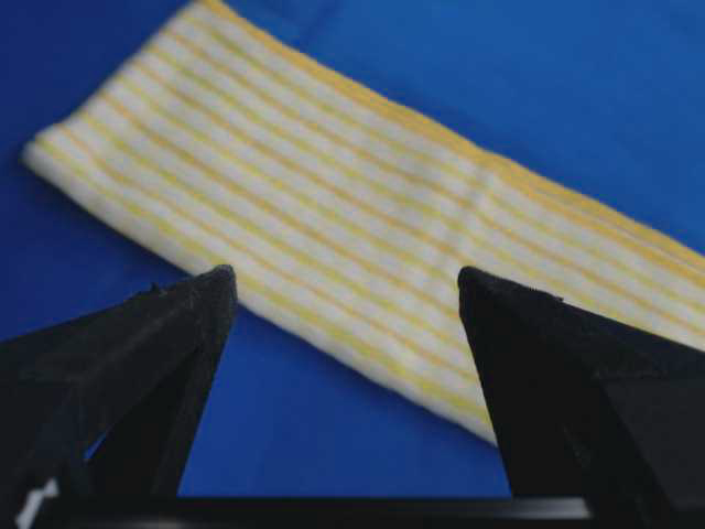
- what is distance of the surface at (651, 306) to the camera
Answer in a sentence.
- Measured from the camera, the surface at (651, 306) is 12.9 inches away.
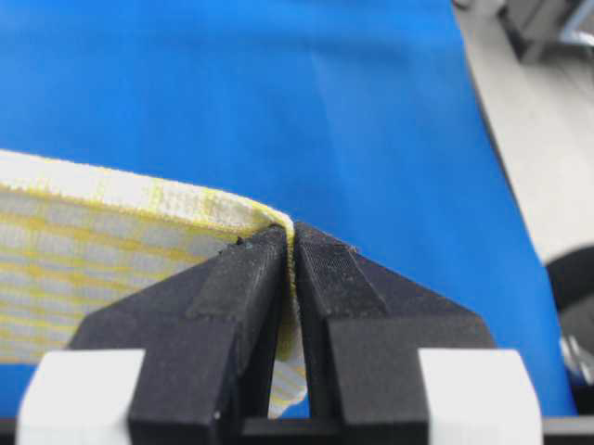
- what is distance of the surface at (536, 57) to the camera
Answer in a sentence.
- Measured from the camera, the surface at (536, 57) is 61.4 inches away.
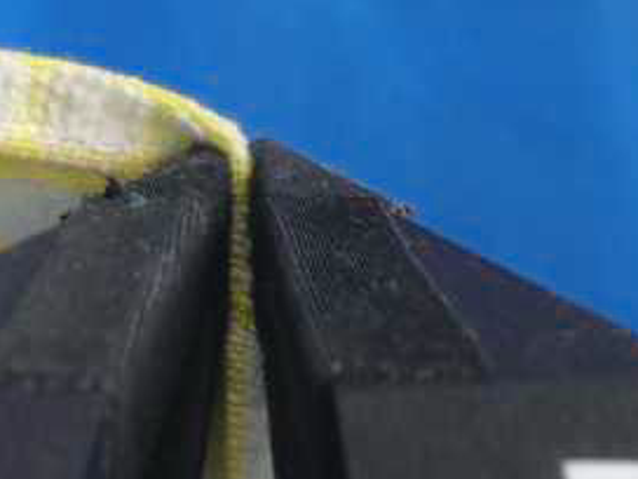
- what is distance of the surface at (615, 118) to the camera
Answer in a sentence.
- Measured from the camera, the surface at (615, 118) is 12.9 inches away.
